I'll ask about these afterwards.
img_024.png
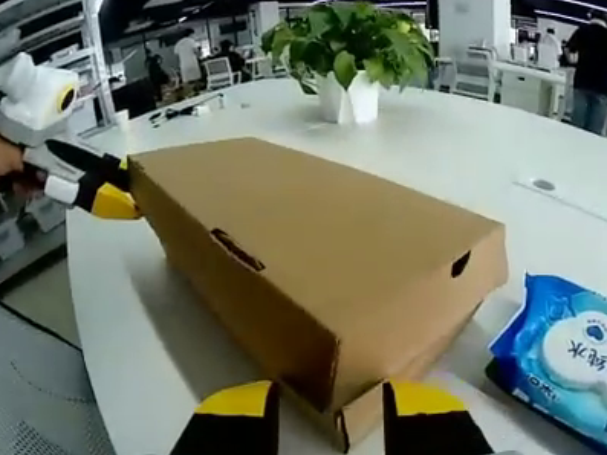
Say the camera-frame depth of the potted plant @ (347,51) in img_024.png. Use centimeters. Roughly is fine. 58 centimetres
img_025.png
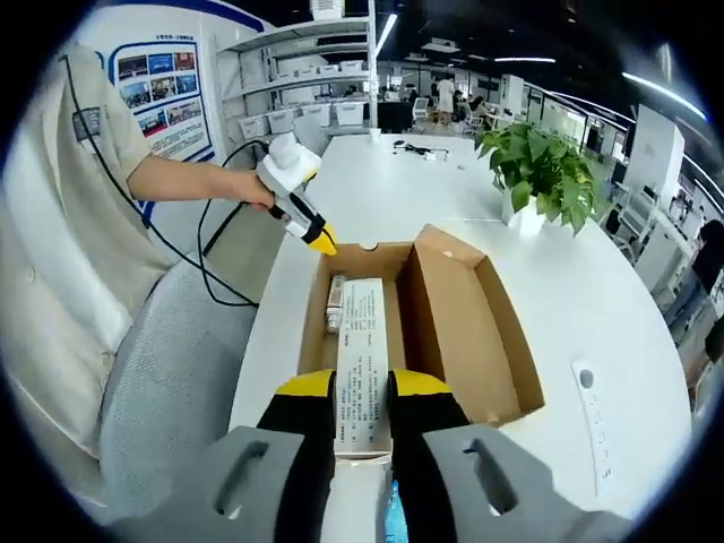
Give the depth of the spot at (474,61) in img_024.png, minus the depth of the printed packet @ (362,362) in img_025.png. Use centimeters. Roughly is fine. 241 centimetres
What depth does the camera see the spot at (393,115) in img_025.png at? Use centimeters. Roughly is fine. 232 centimetres
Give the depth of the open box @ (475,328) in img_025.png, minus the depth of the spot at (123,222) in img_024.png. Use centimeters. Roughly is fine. -13 centimetres
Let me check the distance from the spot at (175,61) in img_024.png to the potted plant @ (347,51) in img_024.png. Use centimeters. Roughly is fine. 595 centimetres
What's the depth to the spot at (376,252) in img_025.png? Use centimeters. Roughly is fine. 40 centimetres
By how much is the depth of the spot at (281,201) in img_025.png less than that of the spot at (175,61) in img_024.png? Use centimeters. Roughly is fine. 486 centimetres
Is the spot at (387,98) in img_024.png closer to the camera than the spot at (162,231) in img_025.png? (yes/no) Yes
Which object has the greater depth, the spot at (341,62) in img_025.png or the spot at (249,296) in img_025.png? The spot at (341,62) in img_025.png
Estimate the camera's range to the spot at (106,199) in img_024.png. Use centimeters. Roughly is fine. 24 centimetres
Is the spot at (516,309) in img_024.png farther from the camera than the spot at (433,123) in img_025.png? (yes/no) No
